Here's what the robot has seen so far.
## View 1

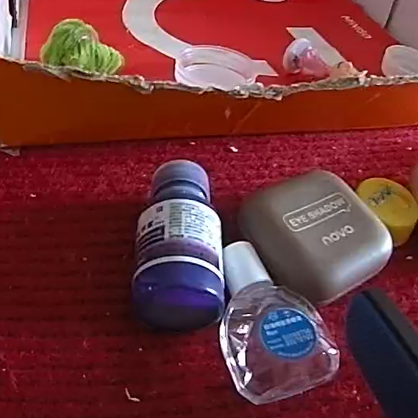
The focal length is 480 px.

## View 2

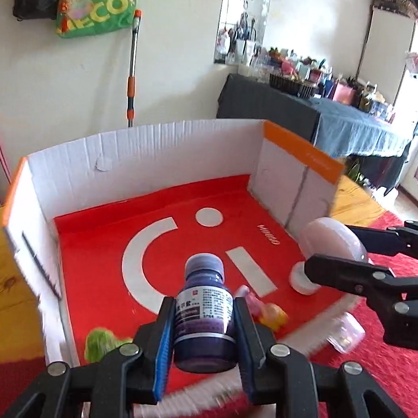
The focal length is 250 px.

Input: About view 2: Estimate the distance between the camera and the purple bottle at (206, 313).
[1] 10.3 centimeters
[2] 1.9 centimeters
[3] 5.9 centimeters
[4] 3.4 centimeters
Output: [1]
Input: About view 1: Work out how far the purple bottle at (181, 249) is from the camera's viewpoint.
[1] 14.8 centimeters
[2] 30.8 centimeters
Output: [1]
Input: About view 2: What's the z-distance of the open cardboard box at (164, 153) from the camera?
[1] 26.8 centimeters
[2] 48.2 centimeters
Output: [1]
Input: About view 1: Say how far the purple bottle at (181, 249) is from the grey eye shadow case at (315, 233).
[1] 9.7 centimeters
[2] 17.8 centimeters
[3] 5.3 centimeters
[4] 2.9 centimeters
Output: [3]
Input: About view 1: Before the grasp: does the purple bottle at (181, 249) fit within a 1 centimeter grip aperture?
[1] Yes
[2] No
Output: [2]
